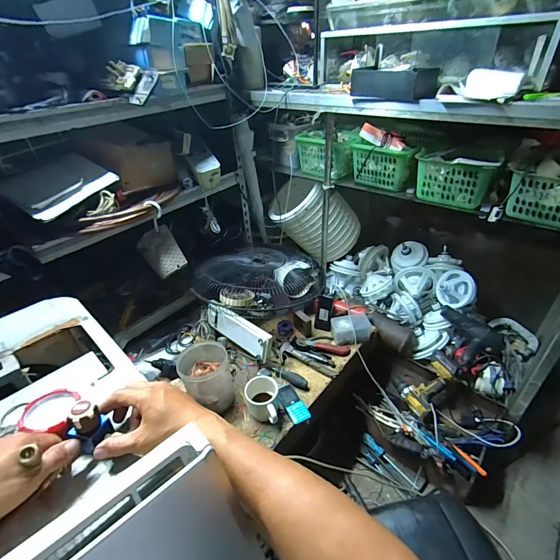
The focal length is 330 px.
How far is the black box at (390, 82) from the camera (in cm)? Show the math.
Edges: (350, 85), (437, 85)
Physical size across the line of sight ≈ 22.4 cm
Size in the image = 437 - 350 = 87 px
Depth = focal length * physical size / size in the image = 330 * 22.4 / 87 = 85.0 cm
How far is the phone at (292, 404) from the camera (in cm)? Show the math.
Edges: (280, 386), (303, 422)
Physical size across the line of sight ≈ 12.2 cm
Size in the image = sqrt((303 - 280)^2 + (422 - 386)^2) = 43 px
Depth = focal length * physical size / size in the image = 330 * 12.2 / 43 = 93.6 cm
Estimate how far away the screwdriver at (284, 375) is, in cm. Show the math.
Edges: (258, 370), (309, 388)
Physical size across the line of sight ≈ 17.0 cm
Size in the image = sqrt((309 - 258)^2 + (388 - 370)^2) = 54 px
Depth = focal length * physical size / size in the image = 330 * 17.0 / 54 = 103.9 cm
